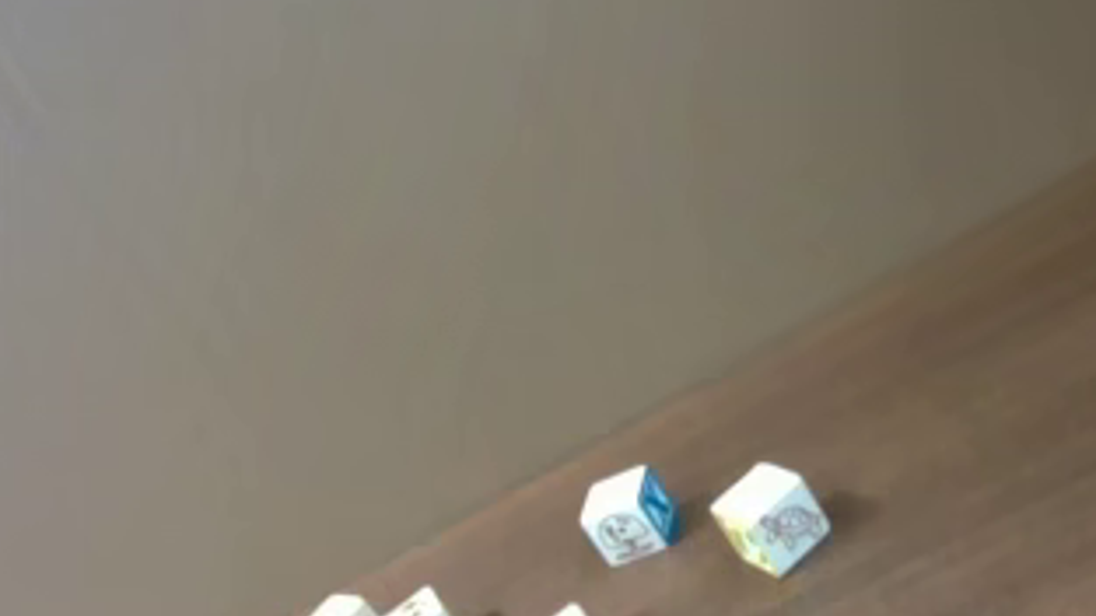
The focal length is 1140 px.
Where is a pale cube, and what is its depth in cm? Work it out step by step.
Position in the image: (632, 523)
Endpoints: (585, 533), (670, 500)
Apparent span = √((670 − 585)² + (533 − 500)²) = 91 px
Real span ≈ 4.1 cm
Distance from the camera = focal length × real span / apparent span = 1140 × 4.1 / 91 = 51.4 cm
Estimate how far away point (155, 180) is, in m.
0.57
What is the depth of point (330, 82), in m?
0.57
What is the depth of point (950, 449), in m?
0.47
